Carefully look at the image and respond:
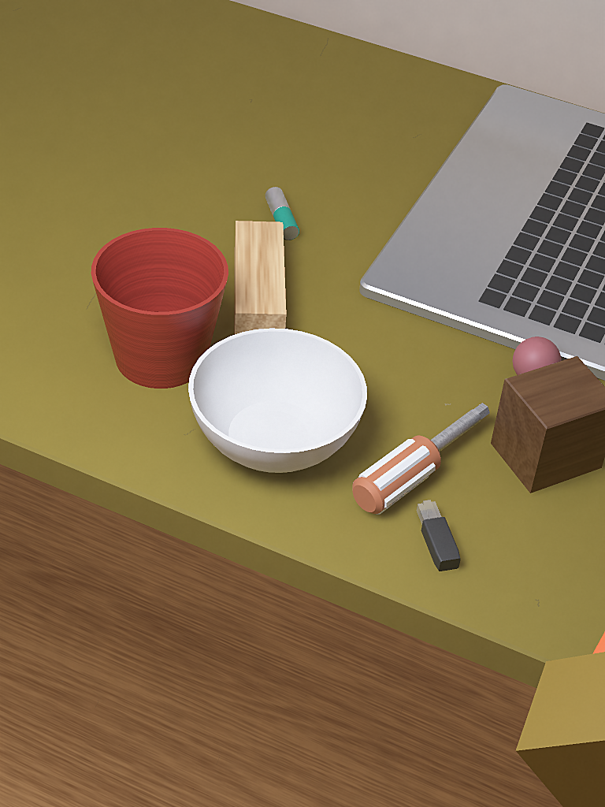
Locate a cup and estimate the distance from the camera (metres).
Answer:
(159, 286), 1.009 metres

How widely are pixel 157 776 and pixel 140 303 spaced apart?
2.553ft

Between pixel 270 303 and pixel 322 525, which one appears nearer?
pixel 322 525

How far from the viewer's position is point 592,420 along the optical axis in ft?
3.00

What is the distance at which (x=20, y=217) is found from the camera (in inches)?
43.73

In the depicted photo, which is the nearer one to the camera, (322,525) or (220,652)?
(322,525)

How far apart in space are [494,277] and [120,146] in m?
0.33

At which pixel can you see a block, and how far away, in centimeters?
(259, 277), 103.1 centimeters

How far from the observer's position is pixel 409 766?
164.8 centimetres

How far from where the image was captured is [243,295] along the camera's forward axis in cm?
101.6

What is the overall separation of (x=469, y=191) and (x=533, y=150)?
8.5cm

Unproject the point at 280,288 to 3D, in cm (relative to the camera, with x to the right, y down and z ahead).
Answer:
(-1.5, -8.1, 102.4)

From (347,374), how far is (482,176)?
290 millimetres

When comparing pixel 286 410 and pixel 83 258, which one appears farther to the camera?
pixel 83 258

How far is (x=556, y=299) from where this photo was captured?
41.74 inches

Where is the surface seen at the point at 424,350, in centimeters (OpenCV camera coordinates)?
(8.7, -3.8, 103.1)

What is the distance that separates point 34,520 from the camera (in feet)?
6.14

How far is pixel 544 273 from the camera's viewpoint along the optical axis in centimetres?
108.0

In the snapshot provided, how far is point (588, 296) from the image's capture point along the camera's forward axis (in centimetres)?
106.4
